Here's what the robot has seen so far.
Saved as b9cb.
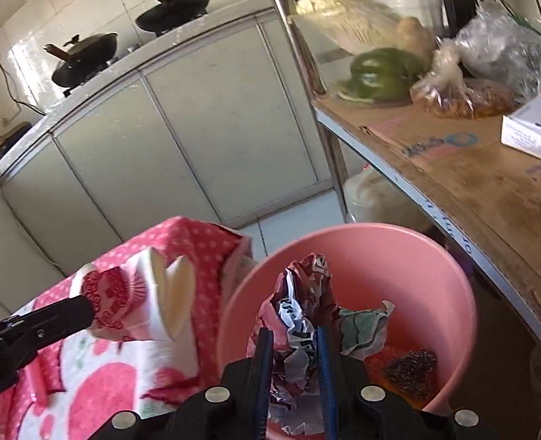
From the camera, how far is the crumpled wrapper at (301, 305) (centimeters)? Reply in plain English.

The camera is 12.2cm from the crumpled wrapper at (301, 305).

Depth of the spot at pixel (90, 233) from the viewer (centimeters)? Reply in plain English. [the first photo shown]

It's about 110.5cm away.

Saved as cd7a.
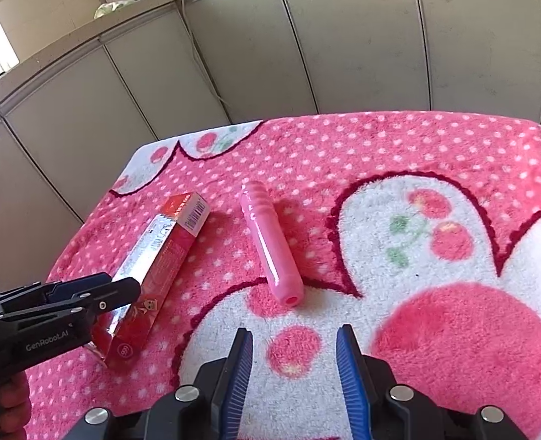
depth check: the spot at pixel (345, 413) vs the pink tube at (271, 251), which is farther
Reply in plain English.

My answer is the pink tube at (271, 251).

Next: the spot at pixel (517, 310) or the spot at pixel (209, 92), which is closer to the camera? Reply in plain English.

The spot at pixel (517, 310) is closer to the camera.

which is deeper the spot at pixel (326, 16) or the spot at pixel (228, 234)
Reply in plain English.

The spot at pixel (326, 16) is further.

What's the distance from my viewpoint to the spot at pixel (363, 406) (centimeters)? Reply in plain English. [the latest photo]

Close to 6.8cm.

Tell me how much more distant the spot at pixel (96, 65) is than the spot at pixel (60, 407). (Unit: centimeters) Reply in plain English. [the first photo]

Close to 77.7cm.

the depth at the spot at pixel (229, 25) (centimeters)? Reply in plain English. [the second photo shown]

91.5cm from the camera.

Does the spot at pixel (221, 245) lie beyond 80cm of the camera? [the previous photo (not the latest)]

No.

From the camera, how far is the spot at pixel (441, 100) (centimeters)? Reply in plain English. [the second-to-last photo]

Roughly 29.2cm.

